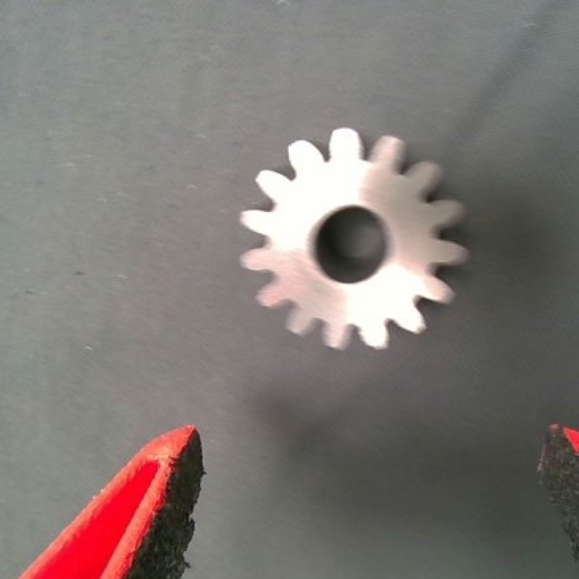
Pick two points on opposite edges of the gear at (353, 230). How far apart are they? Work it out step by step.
Physical size ≈ 4.2 cm
Edges: (353, 130), (353, 325)
Size in the image = 325 − 130 = 195 px
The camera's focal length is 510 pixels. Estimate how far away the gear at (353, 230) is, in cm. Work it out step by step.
Distance = focal length × physical size ÷ size in the image = 510 × 4.2 ÷ 195 = 11.0 cm
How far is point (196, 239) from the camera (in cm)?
12.1
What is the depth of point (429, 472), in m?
0.134
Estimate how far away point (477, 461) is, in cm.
13.2
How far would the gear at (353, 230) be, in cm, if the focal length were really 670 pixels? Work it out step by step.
Distance = focal length × physical size ÷ size in the image = 670 × 4.2 ÷ 195 = 14.4 cm
